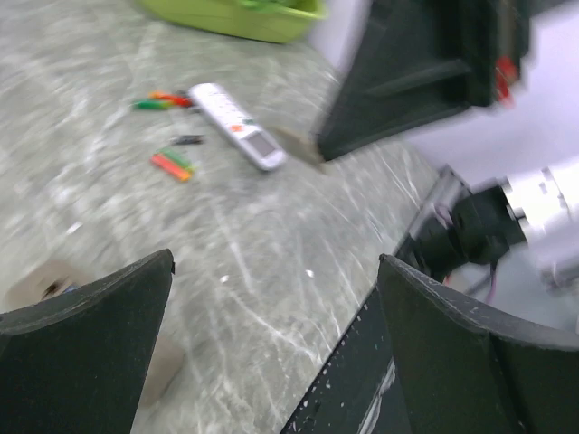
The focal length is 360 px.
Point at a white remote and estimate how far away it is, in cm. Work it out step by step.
Location: (246, 135)
Edge pixels: (196, 85), (279, 165)
Size in the image = sqrt((279 - 196)^2 + (165 - 85)^2) = 115 px
True size ≈ 14.7 cm
Depth = focal length * true size / size in the image = 360 * 14.7 / 115 = 46.0 cm
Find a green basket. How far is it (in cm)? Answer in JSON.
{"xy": [282, 24], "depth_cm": 59.7}
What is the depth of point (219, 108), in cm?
45.1
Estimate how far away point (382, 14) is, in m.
0.159
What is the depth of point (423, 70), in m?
0.168
